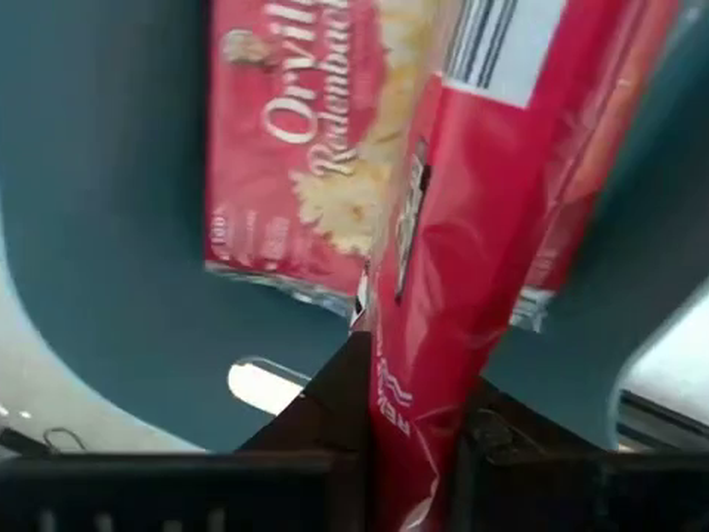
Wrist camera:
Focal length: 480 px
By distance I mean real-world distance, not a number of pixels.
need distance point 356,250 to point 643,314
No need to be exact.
4 inches.

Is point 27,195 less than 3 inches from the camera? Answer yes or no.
No.

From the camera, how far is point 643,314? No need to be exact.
6 inches.

